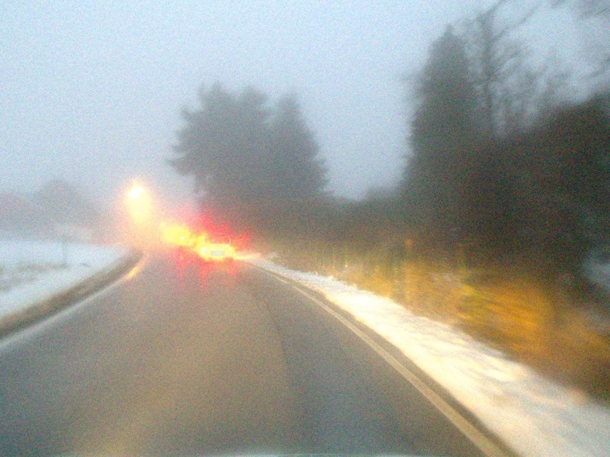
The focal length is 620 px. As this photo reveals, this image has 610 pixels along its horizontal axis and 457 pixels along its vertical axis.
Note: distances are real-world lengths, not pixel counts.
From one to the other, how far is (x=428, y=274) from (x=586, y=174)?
5470mm

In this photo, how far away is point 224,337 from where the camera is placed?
8.71 m

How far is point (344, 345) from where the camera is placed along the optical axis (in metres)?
8.09

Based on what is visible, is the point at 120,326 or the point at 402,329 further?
the point at 120,326

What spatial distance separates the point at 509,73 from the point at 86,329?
32.3 feet

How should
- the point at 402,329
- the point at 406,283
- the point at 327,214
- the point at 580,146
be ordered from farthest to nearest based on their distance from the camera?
the point at 327,214
the point at 406,283
the point at 402,329
the point at 580,146

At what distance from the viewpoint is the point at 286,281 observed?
19166 millimetres

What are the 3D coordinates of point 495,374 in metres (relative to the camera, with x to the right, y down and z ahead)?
(2.01, 1.47, 6.60)

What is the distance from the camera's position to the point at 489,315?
328 inches

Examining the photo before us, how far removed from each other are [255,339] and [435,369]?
269 centimetres

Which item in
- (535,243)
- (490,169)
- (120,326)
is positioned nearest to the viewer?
(535,243)

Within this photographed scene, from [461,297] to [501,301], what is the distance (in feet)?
6.27

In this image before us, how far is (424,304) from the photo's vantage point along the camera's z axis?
37.3 feet

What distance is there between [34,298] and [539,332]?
10.4 metres

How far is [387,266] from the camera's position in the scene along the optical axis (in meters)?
15.8

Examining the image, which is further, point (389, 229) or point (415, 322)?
point (389, 229)

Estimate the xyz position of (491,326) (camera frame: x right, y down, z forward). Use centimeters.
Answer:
(249, 125, 838)

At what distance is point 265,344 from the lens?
8.25 meters

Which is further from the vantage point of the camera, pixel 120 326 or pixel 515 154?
pixel 120 326

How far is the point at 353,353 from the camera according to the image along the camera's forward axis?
25.4 feet

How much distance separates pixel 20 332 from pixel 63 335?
1.08 metres

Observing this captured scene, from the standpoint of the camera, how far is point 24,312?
11.3 metres

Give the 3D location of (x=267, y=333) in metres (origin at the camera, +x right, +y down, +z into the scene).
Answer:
(-0.55, 1.46, 9.02)
